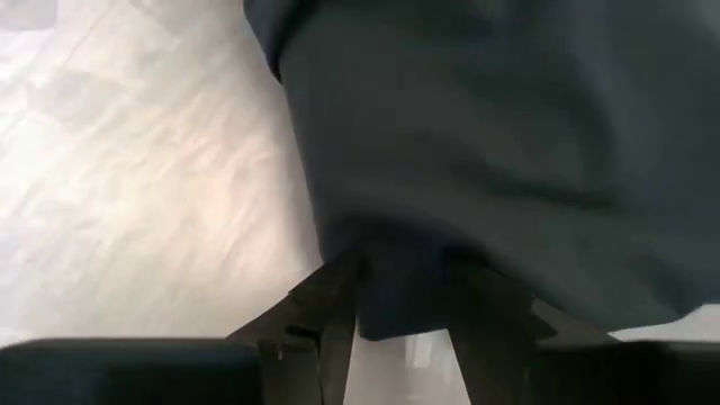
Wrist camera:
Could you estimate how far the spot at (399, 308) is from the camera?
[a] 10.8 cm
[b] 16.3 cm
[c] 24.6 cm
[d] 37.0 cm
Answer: [a] 10.8 cm
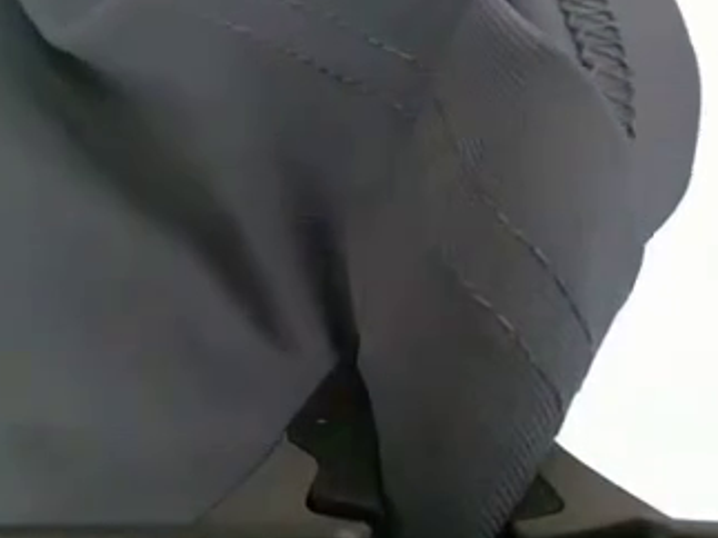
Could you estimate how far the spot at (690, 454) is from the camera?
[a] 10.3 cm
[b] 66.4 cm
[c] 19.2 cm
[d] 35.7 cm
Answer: [c] 19.2 cm
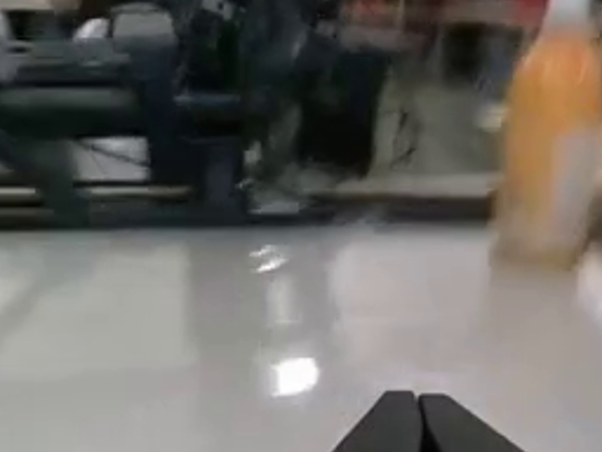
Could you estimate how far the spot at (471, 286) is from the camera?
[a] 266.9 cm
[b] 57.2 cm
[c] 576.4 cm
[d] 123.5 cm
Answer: [b] 57.2 cm
